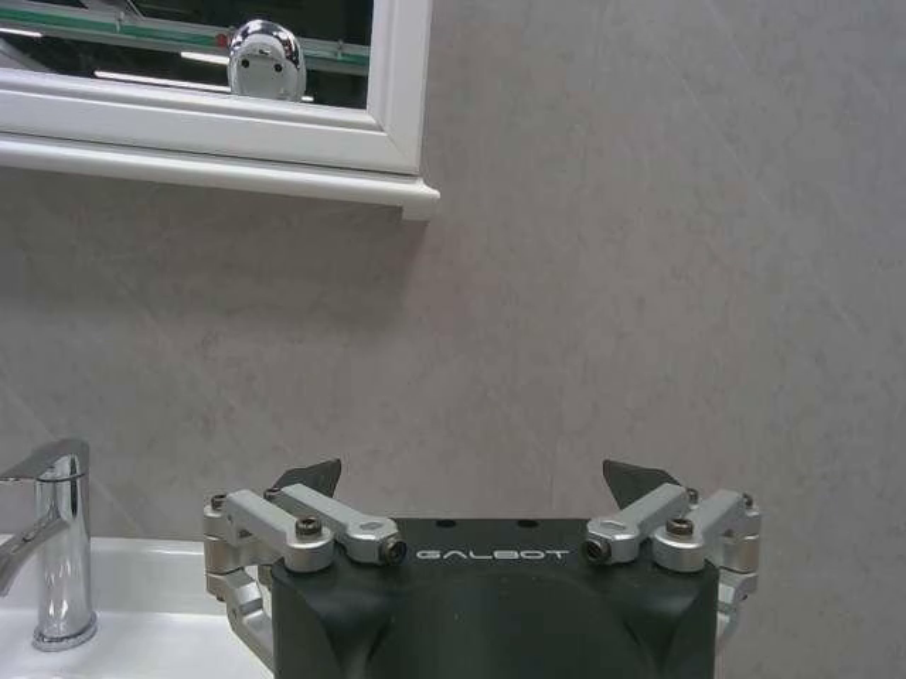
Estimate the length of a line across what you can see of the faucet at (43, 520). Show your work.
True span ≈ 18.5 cm
Opposite edges: (40, 447), (50, 649)
Span in pixels = √((50 - 40)² + (649 - 447)²) = 202 px
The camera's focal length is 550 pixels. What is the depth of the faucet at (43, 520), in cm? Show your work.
Depth = focal length × true span / span in pixels = 550 × 18.5 / 202 = 50.4 cm
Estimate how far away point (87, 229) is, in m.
0.528
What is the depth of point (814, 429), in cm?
60.1
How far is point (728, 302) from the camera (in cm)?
57.8
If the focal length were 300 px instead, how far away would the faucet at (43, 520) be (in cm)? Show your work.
Depth = focal length × true span / span in pixels = 300 × 18.5 / 202 = 27.5 cm
